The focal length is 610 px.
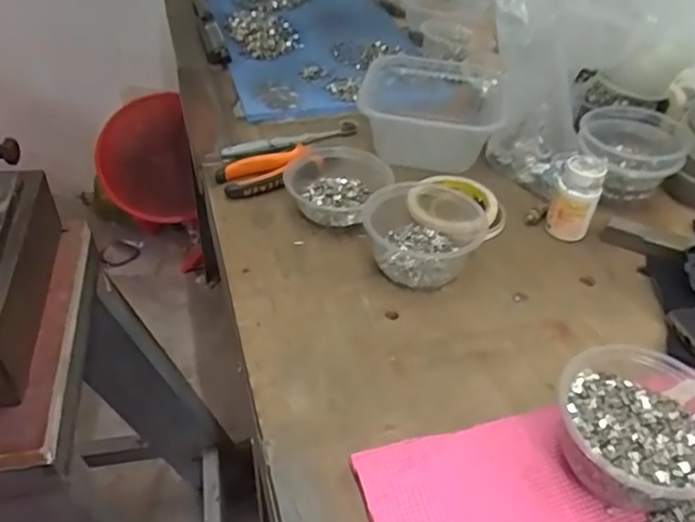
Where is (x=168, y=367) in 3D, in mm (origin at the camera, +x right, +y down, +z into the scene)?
(-264, 156, 903)

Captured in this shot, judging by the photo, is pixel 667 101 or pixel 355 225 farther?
pixel 667 101

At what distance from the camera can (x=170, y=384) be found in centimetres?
89.2

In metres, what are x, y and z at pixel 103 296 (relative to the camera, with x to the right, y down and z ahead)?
(-0.292, 0.042, 0.735)

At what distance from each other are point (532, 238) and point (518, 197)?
0.205 feet

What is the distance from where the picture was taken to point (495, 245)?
63.8 cm

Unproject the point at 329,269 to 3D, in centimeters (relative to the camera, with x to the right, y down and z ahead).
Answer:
(-1.8, 0.8, 59.9)

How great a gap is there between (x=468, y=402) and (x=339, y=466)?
117 millimetres

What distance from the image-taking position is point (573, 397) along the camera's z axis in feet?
1.38

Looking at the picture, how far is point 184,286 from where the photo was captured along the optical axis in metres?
1.55

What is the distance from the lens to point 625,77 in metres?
0.76

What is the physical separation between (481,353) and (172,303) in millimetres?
1152

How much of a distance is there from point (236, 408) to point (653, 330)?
877 mm

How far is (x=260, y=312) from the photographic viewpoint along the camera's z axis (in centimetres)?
55.0

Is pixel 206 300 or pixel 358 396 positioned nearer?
pixel 358 396

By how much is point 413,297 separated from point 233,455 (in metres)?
0.72

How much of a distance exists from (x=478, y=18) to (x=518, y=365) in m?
0.72

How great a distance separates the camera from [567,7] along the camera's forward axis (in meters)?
0.63

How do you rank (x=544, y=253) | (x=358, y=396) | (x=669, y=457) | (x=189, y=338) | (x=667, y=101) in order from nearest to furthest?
(x=669, y=457) → (x=358, y=396) → (x=544, y=253) → (x=667, y=101) → (x=189, y=338)

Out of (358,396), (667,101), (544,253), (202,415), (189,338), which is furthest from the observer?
(189,338)

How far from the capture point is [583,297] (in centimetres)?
59.2

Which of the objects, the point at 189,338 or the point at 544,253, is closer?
the point at 544,253

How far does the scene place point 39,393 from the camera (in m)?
0.52
